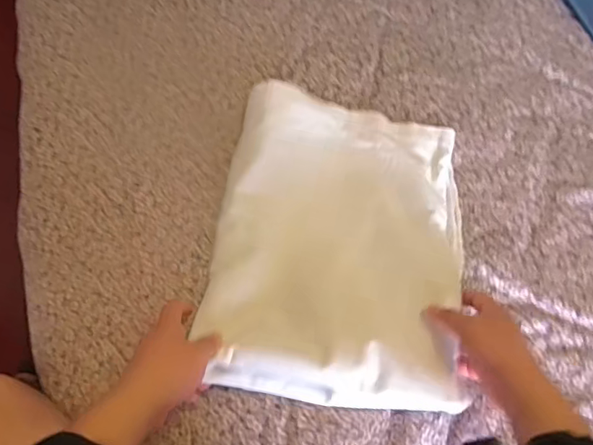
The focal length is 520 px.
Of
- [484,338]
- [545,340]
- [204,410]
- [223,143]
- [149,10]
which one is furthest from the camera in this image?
[149,10]

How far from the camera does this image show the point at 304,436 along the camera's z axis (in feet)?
1.675

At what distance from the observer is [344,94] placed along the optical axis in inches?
27.67

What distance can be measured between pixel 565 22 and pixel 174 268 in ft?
2.250

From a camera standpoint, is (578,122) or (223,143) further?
(578,122)

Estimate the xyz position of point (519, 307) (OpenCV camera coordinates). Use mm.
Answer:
(249, 95, 596)

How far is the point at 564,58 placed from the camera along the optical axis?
775mm

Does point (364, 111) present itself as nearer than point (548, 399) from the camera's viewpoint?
No

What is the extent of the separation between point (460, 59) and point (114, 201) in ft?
1.675

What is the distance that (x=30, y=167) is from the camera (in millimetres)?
635

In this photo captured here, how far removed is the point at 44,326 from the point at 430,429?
423mm

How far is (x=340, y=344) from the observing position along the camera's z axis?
1.641 feet

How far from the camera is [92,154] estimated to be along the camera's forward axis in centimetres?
63.2

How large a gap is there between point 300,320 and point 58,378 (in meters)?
0.264

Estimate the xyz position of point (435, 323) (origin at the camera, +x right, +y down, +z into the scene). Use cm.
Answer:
(13.7, 10.0, 52.3)

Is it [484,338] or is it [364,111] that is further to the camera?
[364,111]

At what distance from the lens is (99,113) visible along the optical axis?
2.150ft

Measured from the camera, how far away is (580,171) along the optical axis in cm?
68.9

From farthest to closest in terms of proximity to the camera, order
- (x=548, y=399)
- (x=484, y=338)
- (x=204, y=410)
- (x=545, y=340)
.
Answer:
(x=545, y=340)
(x=204, y=410)
(x=484, y=338)
(x=548, y=399)

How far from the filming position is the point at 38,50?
27.24 inches

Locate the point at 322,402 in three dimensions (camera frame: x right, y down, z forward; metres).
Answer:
(0.026, 0.180, 0.527)

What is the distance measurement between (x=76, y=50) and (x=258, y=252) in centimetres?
38.8

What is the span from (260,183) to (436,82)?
302 mm
